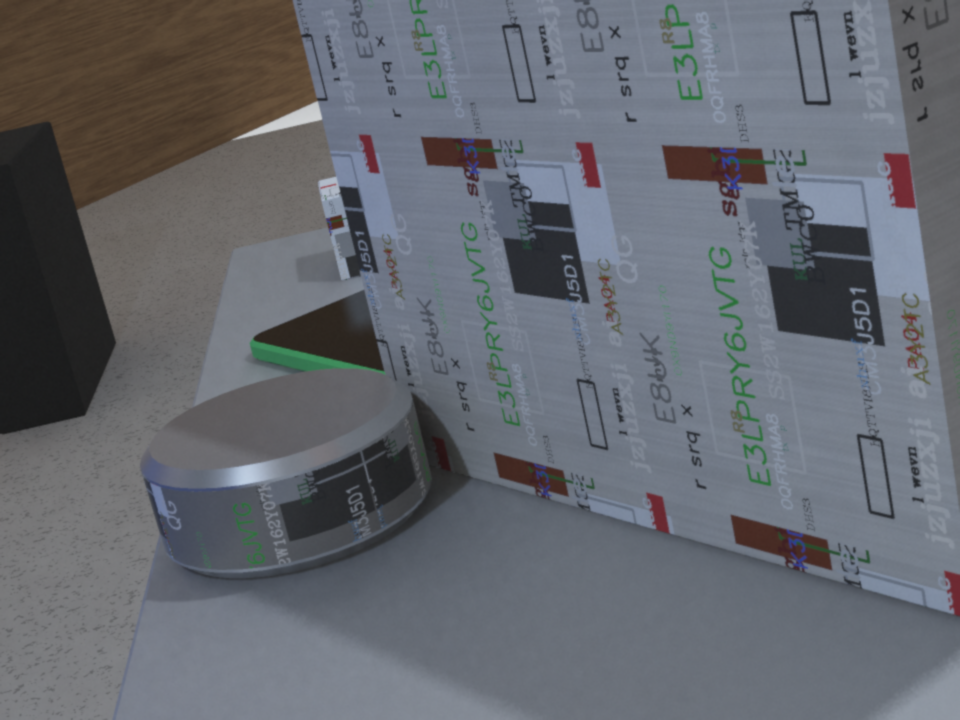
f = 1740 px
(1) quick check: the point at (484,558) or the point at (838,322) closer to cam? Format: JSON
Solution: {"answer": "point at (838,322)"}
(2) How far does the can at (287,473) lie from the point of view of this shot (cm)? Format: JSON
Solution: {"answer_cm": 49.0}
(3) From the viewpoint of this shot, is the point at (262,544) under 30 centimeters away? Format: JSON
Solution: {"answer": false}
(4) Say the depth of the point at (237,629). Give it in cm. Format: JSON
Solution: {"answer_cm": 47.5}
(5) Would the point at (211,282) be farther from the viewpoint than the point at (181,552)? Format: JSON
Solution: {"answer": true}
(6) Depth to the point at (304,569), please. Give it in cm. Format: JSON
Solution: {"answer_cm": 50.3}
